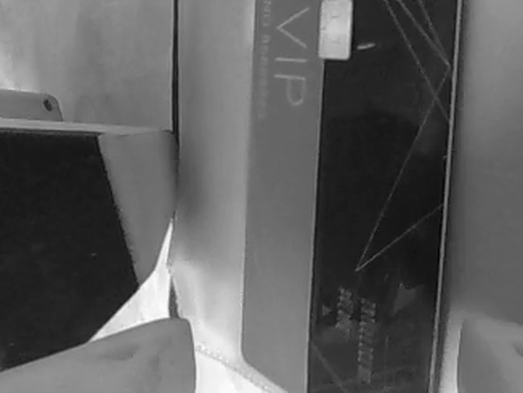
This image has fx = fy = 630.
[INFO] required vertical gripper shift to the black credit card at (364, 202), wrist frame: 8 millimeters up.
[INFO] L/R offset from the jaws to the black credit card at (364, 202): 7 millimeters right.
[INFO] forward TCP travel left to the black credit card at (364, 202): 26 millimeters.
